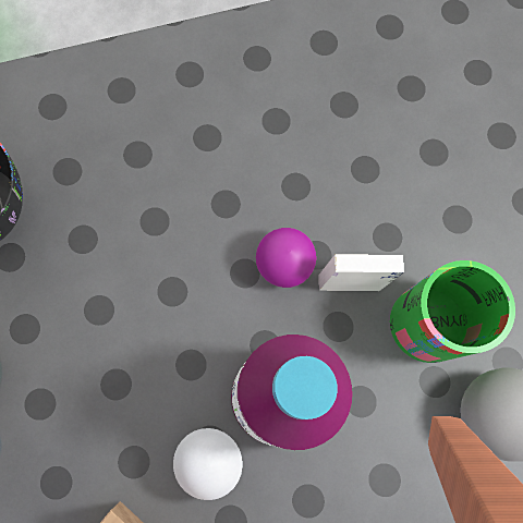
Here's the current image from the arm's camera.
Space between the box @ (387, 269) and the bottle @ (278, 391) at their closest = 4.7 cm
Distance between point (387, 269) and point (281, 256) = 6.6 cm
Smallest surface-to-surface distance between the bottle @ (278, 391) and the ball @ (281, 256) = 4.0 cm
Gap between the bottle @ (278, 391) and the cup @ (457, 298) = 5.7 cm
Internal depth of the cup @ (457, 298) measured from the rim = 7.1 cm
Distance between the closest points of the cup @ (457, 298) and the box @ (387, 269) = 1.2 cm
